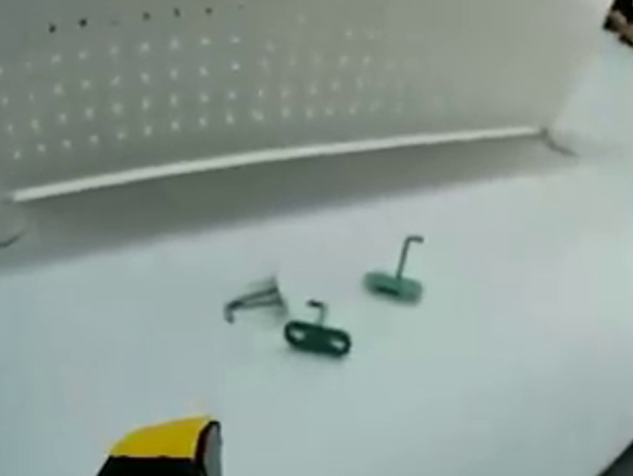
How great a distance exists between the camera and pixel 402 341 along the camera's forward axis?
30.1cm

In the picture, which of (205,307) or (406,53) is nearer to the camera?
(205,307)

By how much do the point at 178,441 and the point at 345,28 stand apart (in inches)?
14.21

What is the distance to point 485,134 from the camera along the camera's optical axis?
0.536 metres

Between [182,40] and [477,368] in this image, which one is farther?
[182,40]

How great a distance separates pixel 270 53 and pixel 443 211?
0.218 m

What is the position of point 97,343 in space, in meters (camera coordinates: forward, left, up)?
(0.272, 0.154, -0.071)

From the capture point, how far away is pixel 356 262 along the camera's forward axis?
1.159ft

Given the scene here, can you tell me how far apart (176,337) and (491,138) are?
17.87 inches

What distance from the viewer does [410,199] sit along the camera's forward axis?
1.375ft

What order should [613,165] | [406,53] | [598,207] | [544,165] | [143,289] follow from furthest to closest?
[613,165] → [544,165] → [598,207] → [406,53] → [143,289]

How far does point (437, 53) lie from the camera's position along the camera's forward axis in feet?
1.369

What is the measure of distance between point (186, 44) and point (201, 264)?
0.563 ft

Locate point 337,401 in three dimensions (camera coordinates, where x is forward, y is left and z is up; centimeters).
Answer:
(26.4, -0.9, -10.2)

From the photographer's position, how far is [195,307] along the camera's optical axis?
0.998 feet

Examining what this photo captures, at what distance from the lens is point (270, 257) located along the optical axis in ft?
1.136

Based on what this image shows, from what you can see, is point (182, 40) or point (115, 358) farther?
point (182, 40)

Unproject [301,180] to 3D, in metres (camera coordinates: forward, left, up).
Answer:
(0.422, 0.015, 0.054)

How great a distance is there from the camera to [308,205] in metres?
0.396

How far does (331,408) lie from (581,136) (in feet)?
1.923

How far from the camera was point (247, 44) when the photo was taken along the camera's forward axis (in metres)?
0.345

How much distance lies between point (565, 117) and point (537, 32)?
0.261 metres

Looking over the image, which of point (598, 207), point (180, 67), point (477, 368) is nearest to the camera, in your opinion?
point (477, 368)
